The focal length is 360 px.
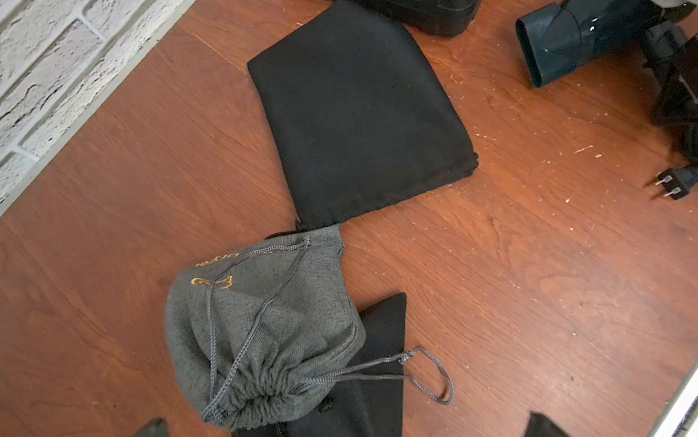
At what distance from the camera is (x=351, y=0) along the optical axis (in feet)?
1.505

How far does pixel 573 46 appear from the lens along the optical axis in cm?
36.0

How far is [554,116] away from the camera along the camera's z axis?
39.6 centimetres

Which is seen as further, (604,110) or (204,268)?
(604,110)

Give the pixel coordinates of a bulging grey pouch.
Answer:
(261, 332)

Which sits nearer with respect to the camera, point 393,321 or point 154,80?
point 393,321

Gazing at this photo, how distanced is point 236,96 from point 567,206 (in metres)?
0.412

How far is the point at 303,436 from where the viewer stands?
28.0 cm

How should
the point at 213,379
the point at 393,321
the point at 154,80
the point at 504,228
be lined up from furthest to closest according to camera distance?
the point at 154,80
the point at 504,228
the point at 393,321
the point at 213,379

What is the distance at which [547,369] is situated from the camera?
13.09 inches

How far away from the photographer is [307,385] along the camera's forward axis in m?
0.227

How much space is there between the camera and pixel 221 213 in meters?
0.429

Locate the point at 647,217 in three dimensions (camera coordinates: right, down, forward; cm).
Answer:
(29.6, 0.0, 35.4)

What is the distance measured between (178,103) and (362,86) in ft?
0.829

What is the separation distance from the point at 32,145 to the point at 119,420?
372 millimetres

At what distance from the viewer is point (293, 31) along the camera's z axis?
0.486 m

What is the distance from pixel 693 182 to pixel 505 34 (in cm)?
24.2

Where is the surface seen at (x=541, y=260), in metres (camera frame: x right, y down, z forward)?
(0.194, 0.040, 0.359)
